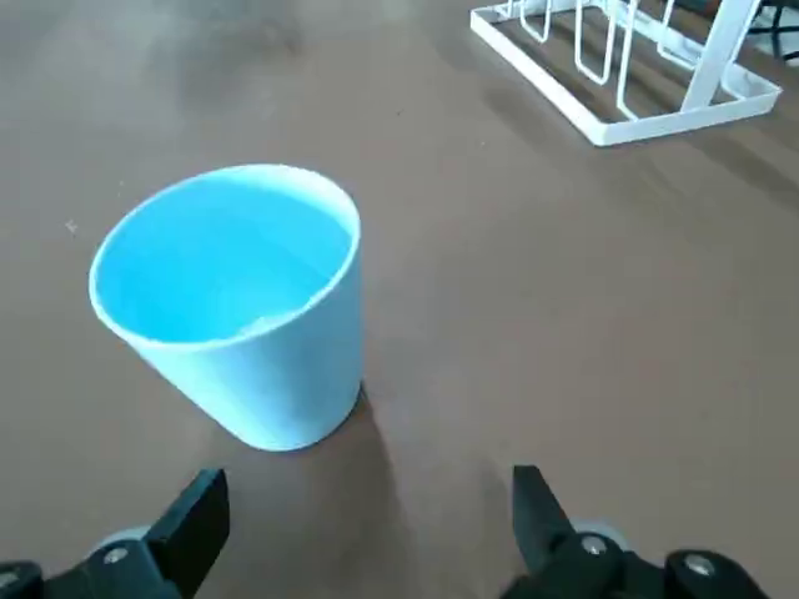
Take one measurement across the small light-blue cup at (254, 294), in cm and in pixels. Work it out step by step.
Physical size ≈ 7.4 cm
Edge pixels: (175, 385), (343, 193)
Apparent size = sqrt((343 - 175)^2 + (385 - 193)^2) = 255 px
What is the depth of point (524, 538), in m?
0.124
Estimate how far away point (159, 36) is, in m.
0.483
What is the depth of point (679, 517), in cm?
16.1
